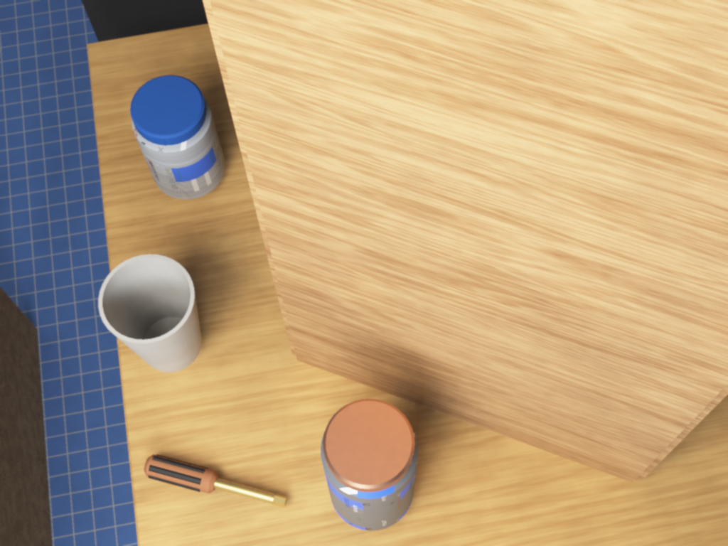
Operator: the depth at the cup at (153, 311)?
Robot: Seen from the camera, the cup at (153, 311) lies at a depth of 34.9 inches.
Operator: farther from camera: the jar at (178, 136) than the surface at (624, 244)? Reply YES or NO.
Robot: YES.
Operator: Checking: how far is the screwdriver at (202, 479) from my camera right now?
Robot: Along the camera's viewing axis, the screwdriver at (202, 479) is 32.8 inches out.
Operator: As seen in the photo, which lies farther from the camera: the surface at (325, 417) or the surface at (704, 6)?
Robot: Out of the surface at (325, 417) and the surface at (704, 6), the one further from the camera is the surface at (325, 417).
